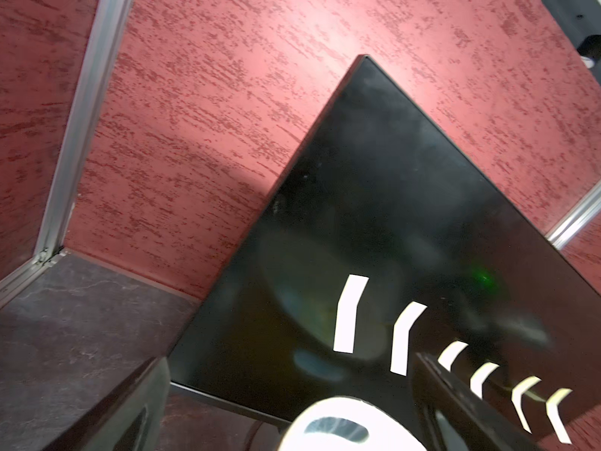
(1) From the viewpoint of this shot, is the spot at (196, 422) under 180 millimeters away? Yes or no?
Solution: no
(2) Which is further into the scene, the spot at (403, 318) or the spot at (158, 101)? Tell me briefly.
Solution: Looks like the spot at (158, 101).
(3) Estimate how far from the lens the spot at (62, 26) is. Tell me briefly.
Solution: About 345 millimeters.
(4) Distance of the spot at (569, 87) from camera < 1300 millimeters? Yes or no?
Solution: yes
(5) Check whether the spot at (242, 94) lies at a greater depth than the spot at (177, 212). Yes or no?
Solution: no
(6) Judging from the image, how far is the spot at (242, 94) from the spot at (403, 318)? Tell me briefly.
Solution: About 463 millimeters, straight-line.
(7) Roughly how far is the spot at (177, 212) from the spot at (158, 101) in the actual scene? Answer in a sentence.
Solution: The distance is about 222 millimeters.
